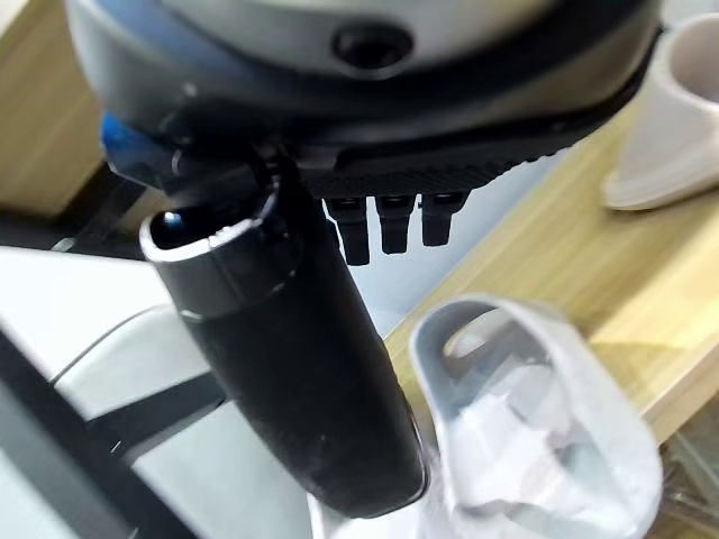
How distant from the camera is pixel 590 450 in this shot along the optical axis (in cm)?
12.1

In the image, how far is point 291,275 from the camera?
70 millimetres

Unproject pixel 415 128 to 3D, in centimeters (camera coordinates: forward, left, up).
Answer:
(5.0, -0.8, 2.2)

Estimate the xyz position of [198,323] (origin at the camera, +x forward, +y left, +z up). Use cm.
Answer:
(7.0, 3.3, -0.9)

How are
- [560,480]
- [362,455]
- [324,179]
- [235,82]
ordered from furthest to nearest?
1. [560,480]
2. [362,455]
3. [324,179]
4. [235,82]

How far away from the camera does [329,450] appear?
8.3cm

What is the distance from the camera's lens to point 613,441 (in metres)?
0.117

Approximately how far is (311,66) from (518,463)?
15.9 centimetres

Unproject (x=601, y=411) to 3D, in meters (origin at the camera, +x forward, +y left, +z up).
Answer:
(0.127, -0.090, -0.050)

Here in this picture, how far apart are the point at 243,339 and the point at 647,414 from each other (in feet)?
0.510

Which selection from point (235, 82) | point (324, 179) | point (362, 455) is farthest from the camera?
point (362, 455)

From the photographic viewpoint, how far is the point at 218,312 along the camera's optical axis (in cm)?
6.8

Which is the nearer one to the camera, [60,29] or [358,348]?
[358,348]

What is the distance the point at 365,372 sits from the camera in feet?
0.273

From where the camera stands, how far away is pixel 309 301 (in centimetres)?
7.4

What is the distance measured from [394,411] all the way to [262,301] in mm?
48

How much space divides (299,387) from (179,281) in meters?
0.034

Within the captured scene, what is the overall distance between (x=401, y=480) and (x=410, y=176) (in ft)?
0.288

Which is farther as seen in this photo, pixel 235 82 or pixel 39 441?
pixel 39 441

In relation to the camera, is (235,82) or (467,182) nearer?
(235,82)

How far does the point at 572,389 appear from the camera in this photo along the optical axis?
0.456 ft

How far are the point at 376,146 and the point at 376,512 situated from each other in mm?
112

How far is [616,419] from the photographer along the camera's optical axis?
4.82 inches
